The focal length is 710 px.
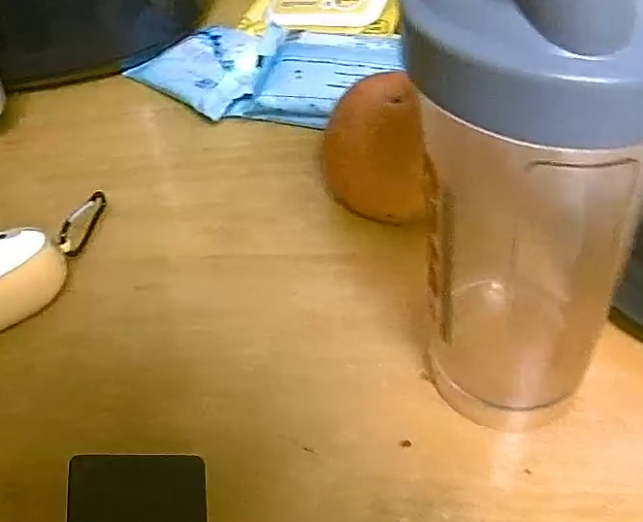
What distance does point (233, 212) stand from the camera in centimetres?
41.2

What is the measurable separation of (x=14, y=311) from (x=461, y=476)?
232 mm

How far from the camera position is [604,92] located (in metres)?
0.17

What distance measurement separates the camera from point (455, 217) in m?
0.24

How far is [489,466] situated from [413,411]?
41 millimetres

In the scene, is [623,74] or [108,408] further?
[108,408]

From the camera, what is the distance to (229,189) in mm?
427

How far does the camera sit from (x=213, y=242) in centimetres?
39.6

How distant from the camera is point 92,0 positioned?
49.1cm

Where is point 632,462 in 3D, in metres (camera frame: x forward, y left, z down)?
(0.285, -0.138, 0.078)

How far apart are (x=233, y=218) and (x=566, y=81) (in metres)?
0.26

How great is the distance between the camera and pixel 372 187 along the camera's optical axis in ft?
1.22

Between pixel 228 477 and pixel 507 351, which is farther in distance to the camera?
pixel 228 477

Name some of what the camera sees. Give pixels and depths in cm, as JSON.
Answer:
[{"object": "round wooden table", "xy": [483, 485], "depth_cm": 28.3}, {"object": "shaker bottle", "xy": [536, 147], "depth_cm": 19.5}, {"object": "orange fruit", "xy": [371, 156], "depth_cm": 36.2}]

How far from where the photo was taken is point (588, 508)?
27.2cm

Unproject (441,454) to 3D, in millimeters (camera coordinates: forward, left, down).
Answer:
(294, -52, 78)

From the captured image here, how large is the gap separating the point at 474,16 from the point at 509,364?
0.449ft

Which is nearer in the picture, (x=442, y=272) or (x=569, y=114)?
(x=569, y=114)
